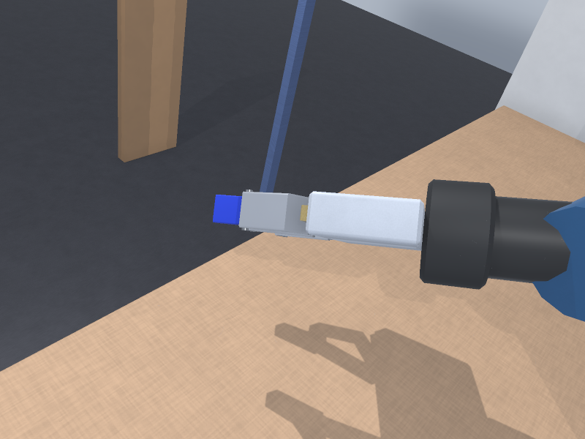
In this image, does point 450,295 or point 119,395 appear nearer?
point 119,395

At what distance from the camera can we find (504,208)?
0.993 ft

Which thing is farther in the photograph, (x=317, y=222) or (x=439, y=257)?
(x=439, y=257)

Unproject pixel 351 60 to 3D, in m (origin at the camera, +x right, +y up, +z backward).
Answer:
(0.438, 1.184, -3.716)

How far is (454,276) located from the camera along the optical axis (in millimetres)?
306

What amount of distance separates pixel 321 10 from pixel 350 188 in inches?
176.02

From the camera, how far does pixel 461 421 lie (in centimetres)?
38.1

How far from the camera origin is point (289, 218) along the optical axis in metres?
0.300

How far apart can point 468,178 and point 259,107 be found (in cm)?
219.3

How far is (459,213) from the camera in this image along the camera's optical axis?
0.975ft

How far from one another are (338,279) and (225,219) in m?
0.178

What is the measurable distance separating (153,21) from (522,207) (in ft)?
5.918

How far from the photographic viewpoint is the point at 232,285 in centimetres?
44.3

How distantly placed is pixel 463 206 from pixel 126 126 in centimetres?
189.4

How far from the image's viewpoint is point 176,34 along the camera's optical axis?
6.338 feet

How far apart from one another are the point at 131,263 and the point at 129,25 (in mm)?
837

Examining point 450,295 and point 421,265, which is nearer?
point 421,265

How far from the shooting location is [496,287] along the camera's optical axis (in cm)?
51.9

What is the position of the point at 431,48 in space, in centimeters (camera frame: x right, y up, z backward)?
(122.3, 150.7, -440.7)

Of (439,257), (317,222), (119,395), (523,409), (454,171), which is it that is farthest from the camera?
(454,171)

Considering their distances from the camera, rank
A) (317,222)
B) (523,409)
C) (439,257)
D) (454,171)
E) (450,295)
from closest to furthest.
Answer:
(317,222) < (439,257) < (523,409) < (450,295) < (454,171)

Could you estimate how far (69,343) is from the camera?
14.33 inches

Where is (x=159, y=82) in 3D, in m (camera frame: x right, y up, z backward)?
(-0.533, 0.548, -1.994)
